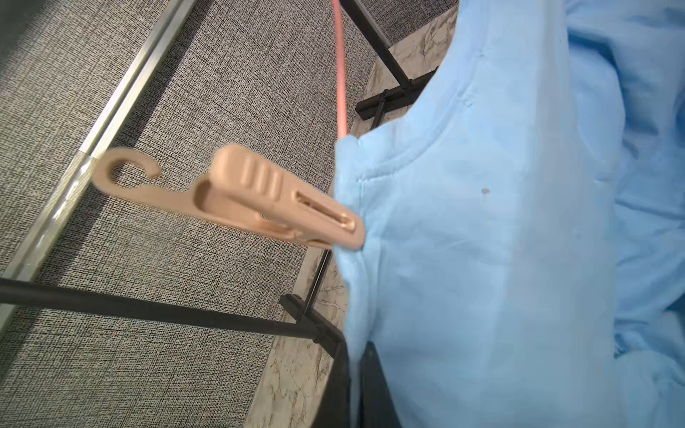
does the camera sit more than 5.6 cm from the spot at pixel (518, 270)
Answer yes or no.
yes
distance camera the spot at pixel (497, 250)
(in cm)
About 10.8 cm.
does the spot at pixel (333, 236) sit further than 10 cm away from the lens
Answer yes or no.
no
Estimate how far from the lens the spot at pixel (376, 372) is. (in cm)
Estimated at 7.4 cm.
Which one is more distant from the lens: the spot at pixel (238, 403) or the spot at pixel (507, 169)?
The farther one is the spot at pixel (238, 403).
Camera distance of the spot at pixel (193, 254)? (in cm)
About 55.7 cm.
